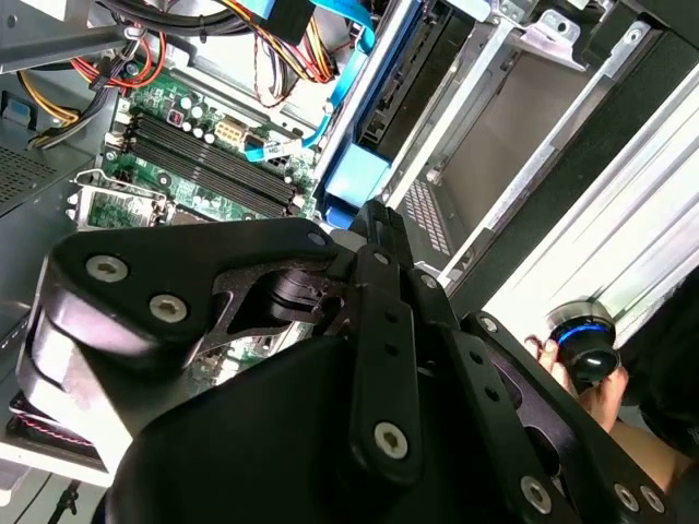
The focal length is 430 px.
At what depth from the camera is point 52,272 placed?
6.7 centimetres

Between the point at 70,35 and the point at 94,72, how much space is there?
1.75 inches

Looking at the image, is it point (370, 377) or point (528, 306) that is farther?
point (528, 306)

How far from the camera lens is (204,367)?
0.43 meters

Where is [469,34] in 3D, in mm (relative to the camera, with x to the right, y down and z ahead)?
(48, -91, 172)

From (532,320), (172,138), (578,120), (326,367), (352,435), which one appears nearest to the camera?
(352,435)

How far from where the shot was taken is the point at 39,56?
20.7 centimetres

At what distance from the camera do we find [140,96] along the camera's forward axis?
317mm

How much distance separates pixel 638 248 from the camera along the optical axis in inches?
15.59

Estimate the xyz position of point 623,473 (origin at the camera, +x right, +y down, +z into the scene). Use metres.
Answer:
(0.055, 0.043, 0.086)

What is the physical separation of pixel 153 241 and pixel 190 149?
274 mm

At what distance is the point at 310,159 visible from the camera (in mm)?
340

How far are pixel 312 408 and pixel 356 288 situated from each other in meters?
0.04

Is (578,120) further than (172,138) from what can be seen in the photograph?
No

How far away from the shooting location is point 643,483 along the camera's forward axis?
0.283 feet

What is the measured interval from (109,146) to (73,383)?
1.017 feet

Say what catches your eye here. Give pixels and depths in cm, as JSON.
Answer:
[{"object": "disk", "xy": [355, 180], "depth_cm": 20.2}, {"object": "round button", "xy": [579, 333], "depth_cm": 41.0}, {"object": "green board", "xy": [198, 164], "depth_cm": 34.0}]

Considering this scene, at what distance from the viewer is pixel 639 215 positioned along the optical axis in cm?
37.9
